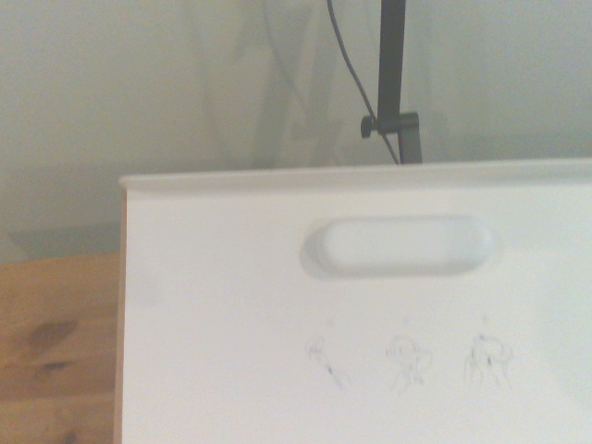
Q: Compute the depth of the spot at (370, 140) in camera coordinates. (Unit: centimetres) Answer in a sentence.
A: It's roughly 104.5 cm from the lens.
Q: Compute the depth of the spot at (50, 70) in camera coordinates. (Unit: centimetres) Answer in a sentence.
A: It's roughly 86.3 cm from the lens.
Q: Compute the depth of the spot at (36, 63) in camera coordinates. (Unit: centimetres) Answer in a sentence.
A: It's roughly 85.2 cm from the lens.
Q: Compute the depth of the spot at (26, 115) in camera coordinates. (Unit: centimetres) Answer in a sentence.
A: It's roughly 91.0 cm from the lens.
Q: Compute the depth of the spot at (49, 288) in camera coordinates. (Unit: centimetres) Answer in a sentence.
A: It's roughly 59.7 cm from the lens.
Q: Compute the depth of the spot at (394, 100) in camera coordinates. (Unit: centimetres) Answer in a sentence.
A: It's roughly 75.0 cm from the lens.
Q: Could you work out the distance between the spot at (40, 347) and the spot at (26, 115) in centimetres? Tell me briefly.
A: Close to 50.0 cm.
